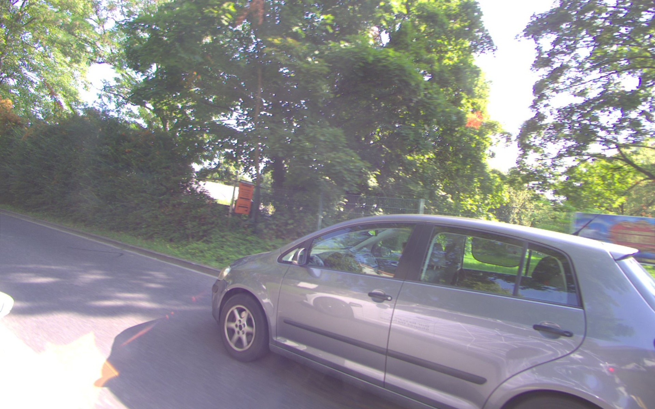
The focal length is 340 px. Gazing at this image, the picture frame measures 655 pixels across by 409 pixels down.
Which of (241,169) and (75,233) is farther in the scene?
(241,169)

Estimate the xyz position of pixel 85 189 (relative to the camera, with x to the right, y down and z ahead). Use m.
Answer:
(-8.25, -0.79, 11.39)

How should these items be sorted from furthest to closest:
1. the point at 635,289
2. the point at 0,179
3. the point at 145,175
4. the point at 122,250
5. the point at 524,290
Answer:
the point at 0,179 > the point at 145,175 > the point at 122,250 > the point at 524,290 > the point at 635,289

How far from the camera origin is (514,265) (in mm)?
3356

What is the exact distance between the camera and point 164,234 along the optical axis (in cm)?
943

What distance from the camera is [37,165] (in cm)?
1303

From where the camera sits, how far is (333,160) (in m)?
7.72

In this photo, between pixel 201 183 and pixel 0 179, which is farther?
pixel 0 179

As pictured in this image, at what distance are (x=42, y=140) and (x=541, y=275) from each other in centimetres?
1578

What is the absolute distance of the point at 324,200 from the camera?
8.89 meters

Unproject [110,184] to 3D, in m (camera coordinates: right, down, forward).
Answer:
(-6.96, -0.90, 10.72)

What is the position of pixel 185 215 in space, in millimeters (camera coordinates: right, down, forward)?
(-3993, 55, 9344)

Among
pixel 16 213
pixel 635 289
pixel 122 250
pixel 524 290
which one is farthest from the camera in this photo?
pixel 16 213

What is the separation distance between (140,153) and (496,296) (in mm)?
10268

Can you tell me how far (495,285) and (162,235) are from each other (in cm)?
871

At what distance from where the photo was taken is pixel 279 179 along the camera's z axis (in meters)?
12.3

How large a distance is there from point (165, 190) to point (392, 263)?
26.3ft

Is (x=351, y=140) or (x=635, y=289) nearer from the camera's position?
(x=635, y=289)

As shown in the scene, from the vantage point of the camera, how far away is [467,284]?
242cm

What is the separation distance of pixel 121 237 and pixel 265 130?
219 inches

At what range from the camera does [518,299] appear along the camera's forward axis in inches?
131

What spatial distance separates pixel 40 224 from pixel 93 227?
2198 mm

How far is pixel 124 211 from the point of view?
10135mm
